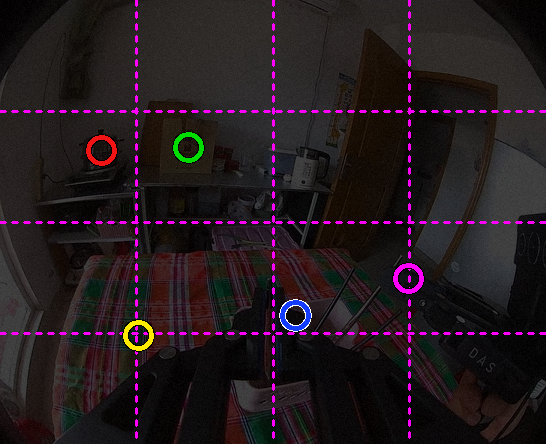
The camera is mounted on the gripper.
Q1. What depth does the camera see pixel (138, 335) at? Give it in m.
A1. 0.286

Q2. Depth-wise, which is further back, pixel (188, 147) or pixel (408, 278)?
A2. pixel (188, 147)

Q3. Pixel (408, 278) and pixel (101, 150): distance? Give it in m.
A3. 1.305

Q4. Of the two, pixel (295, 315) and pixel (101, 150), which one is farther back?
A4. pixel (101, 150)

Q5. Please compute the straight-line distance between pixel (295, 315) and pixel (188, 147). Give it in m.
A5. 1.169

